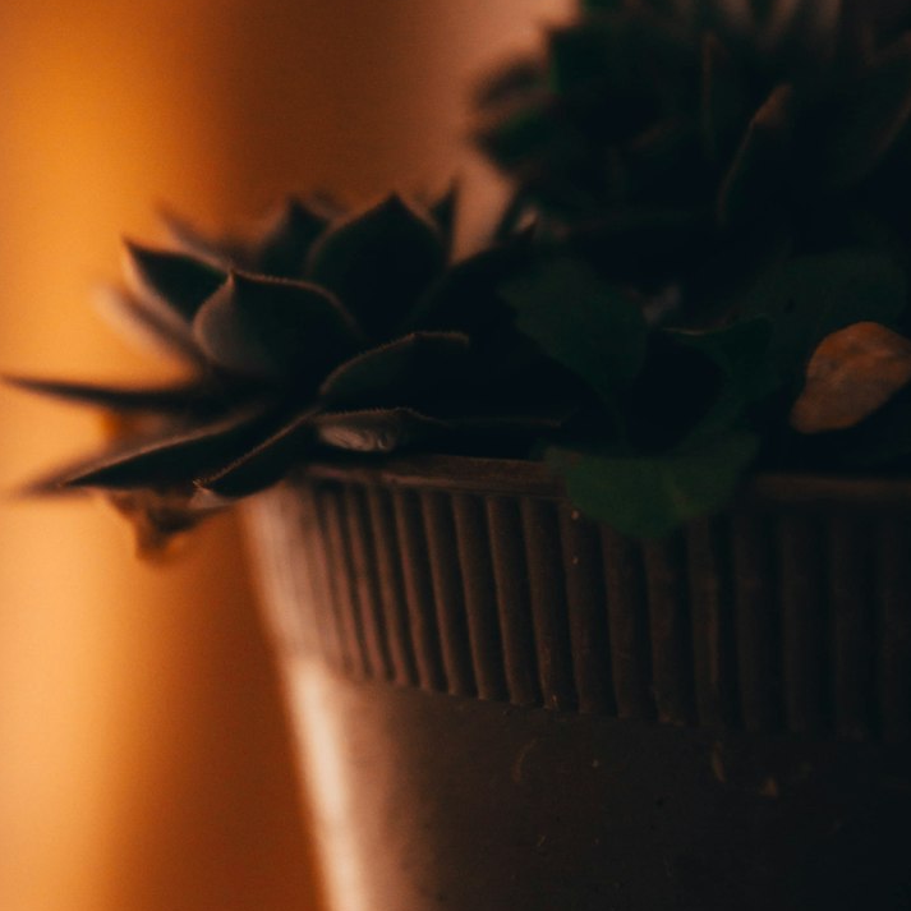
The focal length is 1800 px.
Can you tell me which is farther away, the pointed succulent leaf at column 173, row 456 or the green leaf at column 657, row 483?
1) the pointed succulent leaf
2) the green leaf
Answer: 1
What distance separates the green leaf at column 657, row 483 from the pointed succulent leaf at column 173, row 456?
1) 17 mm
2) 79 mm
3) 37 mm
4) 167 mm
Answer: 2
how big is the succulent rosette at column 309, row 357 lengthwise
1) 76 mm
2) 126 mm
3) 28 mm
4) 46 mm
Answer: 1
